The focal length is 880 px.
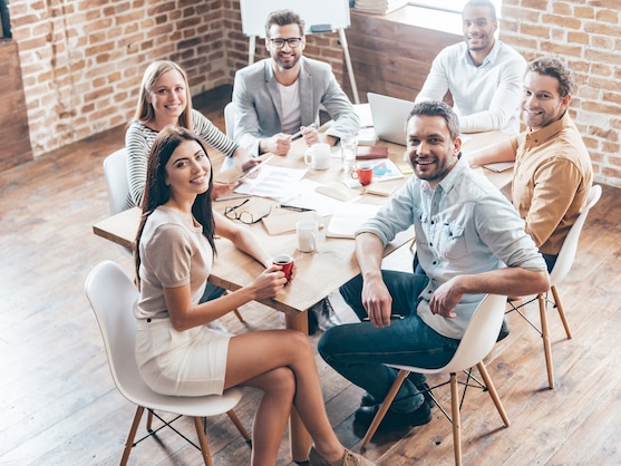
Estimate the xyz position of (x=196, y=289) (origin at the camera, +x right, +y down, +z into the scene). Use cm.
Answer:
(-36, 18, 283)

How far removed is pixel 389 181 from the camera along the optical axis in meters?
3.59

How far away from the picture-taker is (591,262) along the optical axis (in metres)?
4.46

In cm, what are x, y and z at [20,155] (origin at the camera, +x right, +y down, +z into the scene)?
(-184, -49, 560)

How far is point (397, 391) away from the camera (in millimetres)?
3123

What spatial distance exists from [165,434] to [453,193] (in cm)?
140

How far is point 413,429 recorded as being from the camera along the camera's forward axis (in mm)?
3307

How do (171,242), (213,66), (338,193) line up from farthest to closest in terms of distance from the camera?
(213,66), (338,193), (171,242)

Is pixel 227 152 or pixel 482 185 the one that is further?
pixel 227 152

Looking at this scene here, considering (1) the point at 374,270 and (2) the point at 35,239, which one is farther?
(2) the point at 35,239

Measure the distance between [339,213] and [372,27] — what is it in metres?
3.01

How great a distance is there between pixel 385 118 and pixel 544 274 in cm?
134

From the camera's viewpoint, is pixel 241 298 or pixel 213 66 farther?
pixel 213 66

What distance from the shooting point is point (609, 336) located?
387 cm

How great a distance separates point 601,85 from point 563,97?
6.23 feet

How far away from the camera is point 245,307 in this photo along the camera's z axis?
4102 millimetres

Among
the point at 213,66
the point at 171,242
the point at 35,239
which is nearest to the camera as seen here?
the point at 171,242

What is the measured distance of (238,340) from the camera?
2804 mm

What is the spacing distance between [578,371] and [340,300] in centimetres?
114

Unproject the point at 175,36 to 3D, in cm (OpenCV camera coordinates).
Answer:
(-99, -145, 649)

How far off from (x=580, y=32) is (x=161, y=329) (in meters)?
3.41

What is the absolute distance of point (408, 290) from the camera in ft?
10.6

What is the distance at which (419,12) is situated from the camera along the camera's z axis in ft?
19.7
